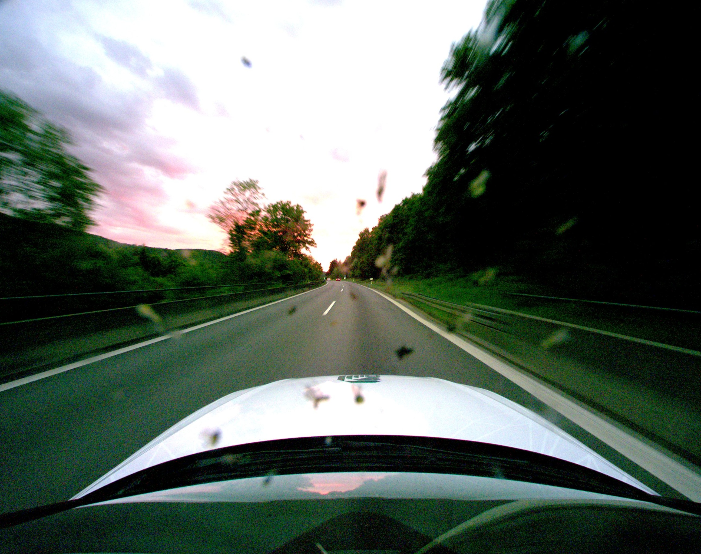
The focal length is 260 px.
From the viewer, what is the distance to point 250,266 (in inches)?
1418

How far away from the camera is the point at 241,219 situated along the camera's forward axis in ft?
103

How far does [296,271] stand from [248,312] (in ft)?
90.2

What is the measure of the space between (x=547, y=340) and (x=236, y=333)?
23.6 ft

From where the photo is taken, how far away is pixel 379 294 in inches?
926

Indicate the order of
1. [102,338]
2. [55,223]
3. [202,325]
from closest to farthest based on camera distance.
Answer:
[102,338], [202,325], [55,223]

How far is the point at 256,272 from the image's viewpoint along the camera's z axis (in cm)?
3376

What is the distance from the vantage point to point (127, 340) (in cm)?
621

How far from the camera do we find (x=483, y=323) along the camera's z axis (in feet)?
19.7

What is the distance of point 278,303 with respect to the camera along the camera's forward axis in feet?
53.0

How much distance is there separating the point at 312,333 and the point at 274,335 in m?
1.04

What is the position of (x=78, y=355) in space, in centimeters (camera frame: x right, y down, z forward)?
(-535, 153, 508)

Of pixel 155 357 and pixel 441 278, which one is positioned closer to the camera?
pixel 155 357

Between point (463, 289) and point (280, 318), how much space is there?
12281 mm

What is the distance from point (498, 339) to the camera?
5.33m

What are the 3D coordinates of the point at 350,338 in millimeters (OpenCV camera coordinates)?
(-113, 1599, 6725)

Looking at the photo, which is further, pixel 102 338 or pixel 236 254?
pixel 236 254

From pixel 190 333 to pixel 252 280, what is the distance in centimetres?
2469

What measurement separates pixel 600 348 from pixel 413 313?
8.24 metres

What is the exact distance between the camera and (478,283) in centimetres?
1692

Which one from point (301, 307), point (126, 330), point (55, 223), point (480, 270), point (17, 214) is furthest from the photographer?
point (17, 214)

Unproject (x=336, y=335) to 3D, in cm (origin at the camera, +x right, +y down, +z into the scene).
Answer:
(-51, 160, 712)

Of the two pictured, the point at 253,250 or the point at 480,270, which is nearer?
the point at 480,270
